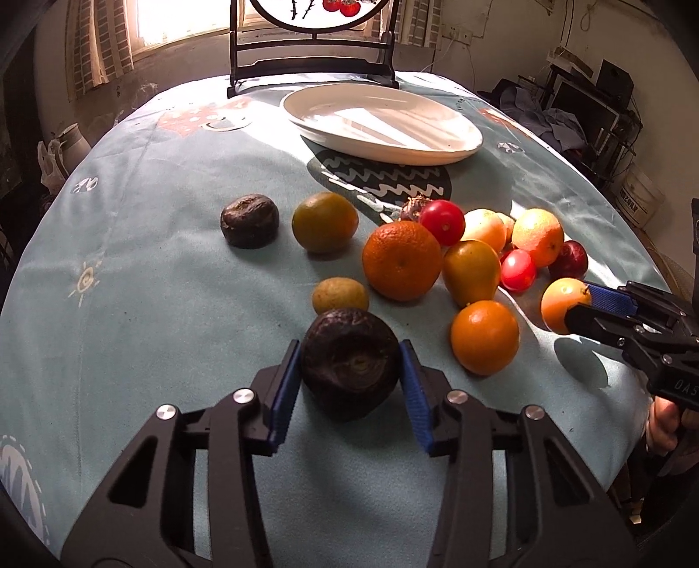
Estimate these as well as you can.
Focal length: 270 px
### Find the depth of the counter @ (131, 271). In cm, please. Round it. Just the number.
15

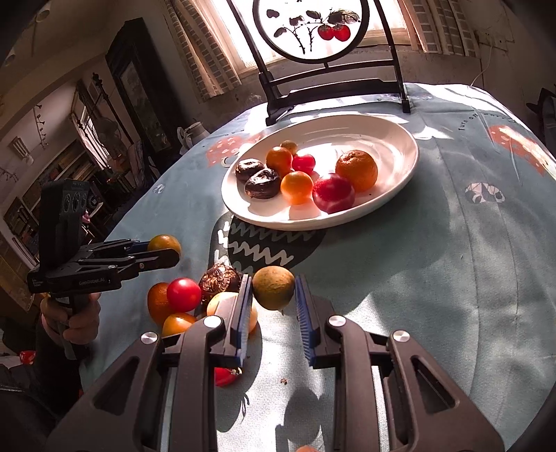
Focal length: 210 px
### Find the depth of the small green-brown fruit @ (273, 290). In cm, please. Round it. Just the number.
11

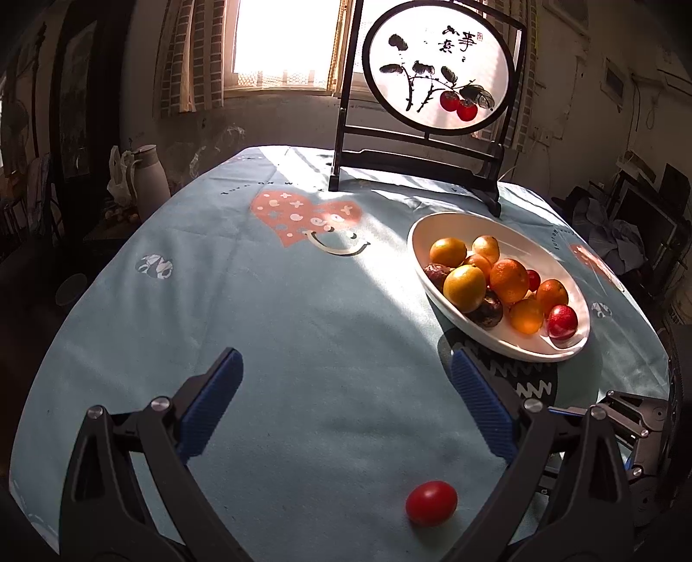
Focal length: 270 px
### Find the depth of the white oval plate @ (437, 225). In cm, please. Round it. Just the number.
34

